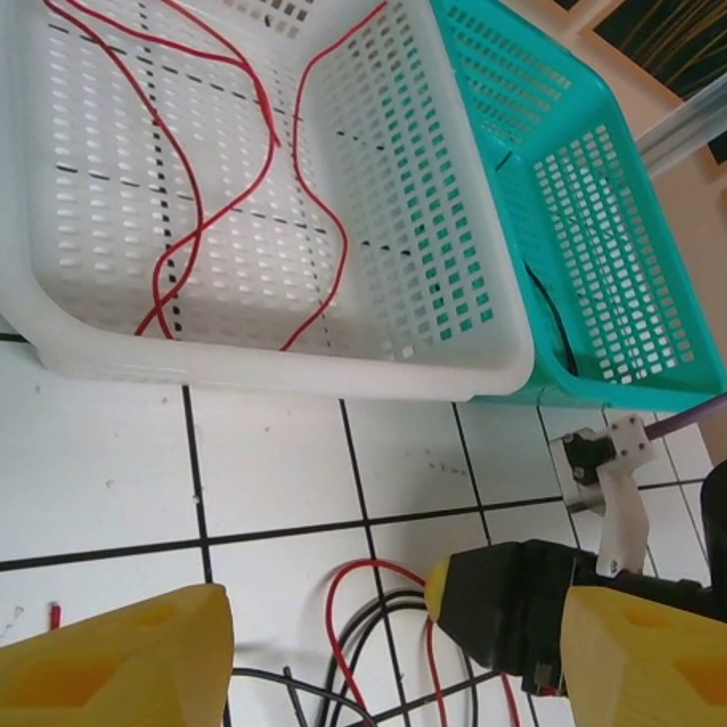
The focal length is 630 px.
Q1. Is the white basket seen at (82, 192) less than 20 cm from the gripper's fingertips?
A1. No

